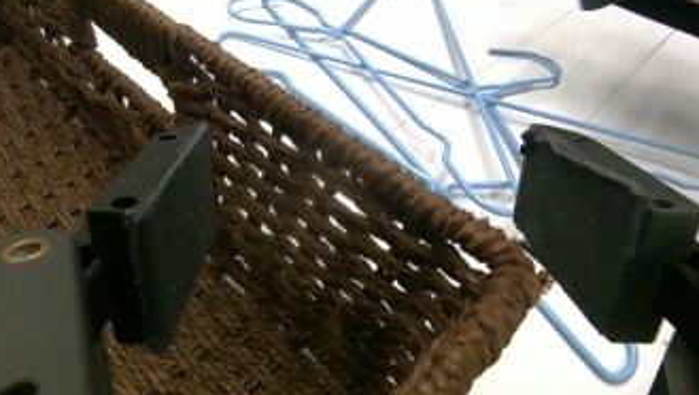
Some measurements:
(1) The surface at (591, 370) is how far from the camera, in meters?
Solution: ~0.226 m
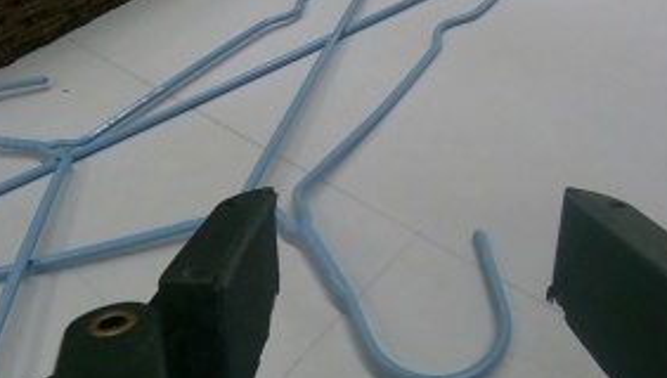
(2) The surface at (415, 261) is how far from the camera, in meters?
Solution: ~0.185 m
